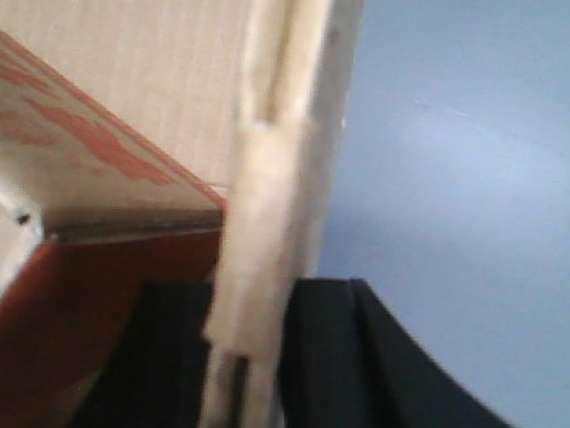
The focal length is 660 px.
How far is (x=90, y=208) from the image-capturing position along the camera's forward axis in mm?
122

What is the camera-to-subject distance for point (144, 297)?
97mm

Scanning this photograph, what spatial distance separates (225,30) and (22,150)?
5.31 inches

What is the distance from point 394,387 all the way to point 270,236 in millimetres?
24

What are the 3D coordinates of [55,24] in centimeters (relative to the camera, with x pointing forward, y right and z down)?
(25.6, -9.2, -7.5)

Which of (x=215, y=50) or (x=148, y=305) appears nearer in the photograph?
(x=148, y=305)

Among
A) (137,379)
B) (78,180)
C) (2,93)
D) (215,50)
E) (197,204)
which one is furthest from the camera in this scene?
(215,50)

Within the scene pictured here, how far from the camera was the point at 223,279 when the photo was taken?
90 millimetres

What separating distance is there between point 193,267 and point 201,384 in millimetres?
89

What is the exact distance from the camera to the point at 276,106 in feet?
0.294

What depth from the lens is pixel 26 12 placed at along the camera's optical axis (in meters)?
0.257

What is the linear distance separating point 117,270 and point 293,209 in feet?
0.195

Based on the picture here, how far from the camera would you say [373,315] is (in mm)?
97

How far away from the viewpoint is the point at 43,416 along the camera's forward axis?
214mm

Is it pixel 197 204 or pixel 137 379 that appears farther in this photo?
pixel 197 204

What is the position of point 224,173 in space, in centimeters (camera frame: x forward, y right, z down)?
(25.2, -2.3, -1.5)

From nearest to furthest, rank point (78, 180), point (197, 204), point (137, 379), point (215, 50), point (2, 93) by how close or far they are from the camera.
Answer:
point (137, 379) < point (78, 180) < point (2, 93) < point (197, 204) < point (215, 50)

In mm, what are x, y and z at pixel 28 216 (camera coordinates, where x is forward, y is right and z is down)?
(107, -42, 0)

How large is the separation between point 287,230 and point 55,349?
0.249 feet

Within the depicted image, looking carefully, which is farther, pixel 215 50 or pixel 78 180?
pixel 215 50

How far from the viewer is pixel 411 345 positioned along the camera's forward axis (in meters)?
0.091

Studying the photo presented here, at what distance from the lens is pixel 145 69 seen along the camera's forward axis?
0.250m

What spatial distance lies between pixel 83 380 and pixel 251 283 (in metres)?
0.104
